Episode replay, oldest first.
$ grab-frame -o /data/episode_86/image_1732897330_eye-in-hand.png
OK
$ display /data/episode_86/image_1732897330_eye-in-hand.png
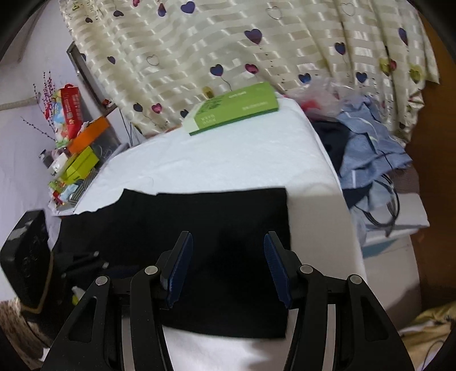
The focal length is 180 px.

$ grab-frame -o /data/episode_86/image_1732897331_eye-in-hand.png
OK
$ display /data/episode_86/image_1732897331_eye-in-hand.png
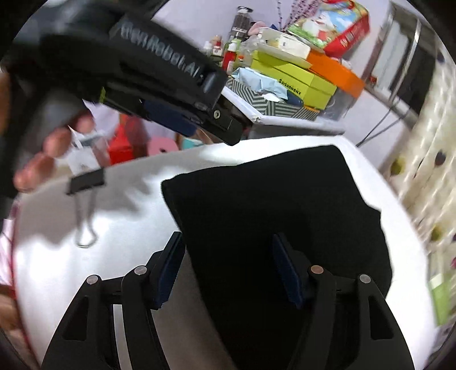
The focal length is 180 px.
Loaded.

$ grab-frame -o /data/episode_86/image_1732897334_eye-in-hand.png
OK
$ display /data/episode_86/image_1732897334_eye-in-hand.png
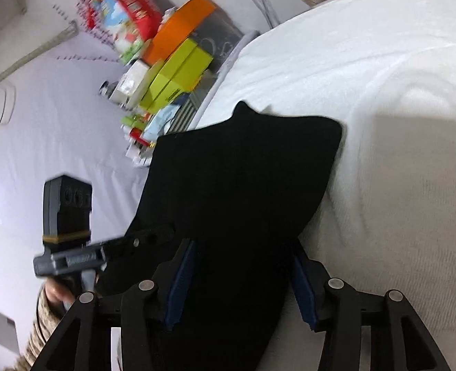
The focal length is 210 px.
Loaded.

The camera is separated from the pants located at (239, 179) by 16.0 cm.
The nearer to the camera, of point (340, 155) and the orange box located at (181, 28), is point (340, 155).
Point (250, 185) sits 15.1 cm from the camera.
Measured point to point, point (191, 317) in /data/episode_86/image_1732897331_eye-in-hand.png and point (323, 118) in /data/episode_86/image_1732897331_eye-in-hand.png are 65.9 cm apart.
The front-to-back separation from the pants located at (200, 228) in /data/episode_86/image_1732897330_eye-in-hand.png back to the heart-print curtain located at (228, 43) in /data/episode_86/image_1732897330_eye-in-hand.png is 20.3 cm.
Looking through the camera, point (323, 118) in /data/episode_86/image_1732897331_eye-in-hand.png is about 51.7 cm away.
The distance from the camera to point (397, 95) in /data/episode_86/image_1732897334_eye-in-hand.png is 9.5 cm.
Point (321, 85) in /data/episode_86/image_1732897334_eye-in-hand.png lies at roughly 15.8 cm from the camera.
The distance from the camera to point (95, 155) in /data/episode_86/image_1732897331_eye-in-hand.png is 68.3 cm.
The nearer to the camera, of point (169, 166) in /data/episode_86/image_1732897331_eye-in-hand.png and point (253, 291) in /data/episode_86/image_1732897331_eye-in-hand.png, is point (253, 291) in /data/episode_86/image_1732897331_eye-in-hand.png.
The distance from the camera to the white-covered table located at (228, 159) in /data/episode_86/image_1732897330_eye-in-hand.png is 29.7 cm.
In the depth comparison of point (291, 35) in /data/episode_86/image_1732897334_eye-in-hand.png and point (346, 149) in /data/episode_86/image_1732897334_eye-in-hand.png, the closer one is point (346, 149) in /data/episode_86/image_1732897334_eye-in-hand.png.
